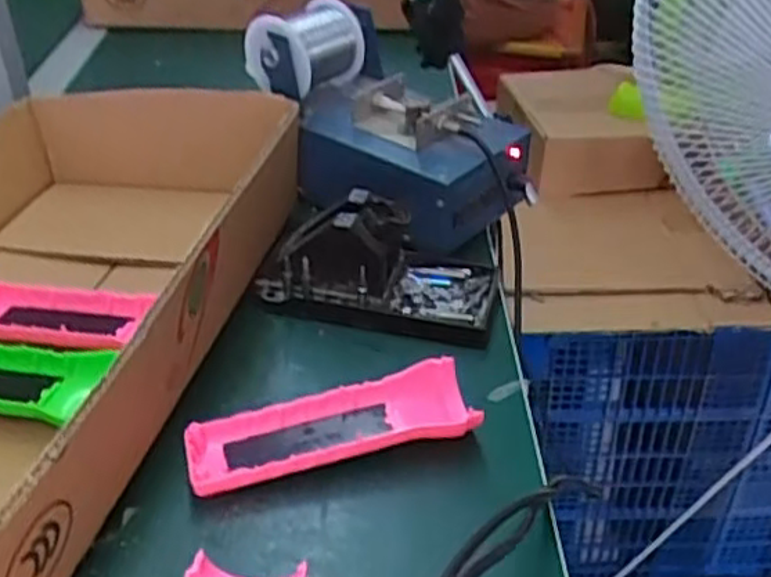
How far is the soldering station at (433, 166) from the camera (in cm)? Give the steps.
Edges: (302, 104), (523, 198)
Physical size ≈ 18.6 cm
Size in pixels = √((523 - 302)² + (198 - 104)²) = 240 px
Focal length ≈ 840 px
Depth = focal length × physical size / size in pixels = 840 × 18.6 / 240 = 65.1 cm
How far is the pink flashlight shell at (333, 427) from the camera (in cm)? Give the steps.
Edges: (188, 480), (483, 411)
Physical size ≈ 16.6 cm
Size in pixels = √((483 - 188)² + (480 - 411)²) = 303 px
Depth = focal length × physical size / size in pixels = 840 × 16.6 / 303 = 46.0 cm
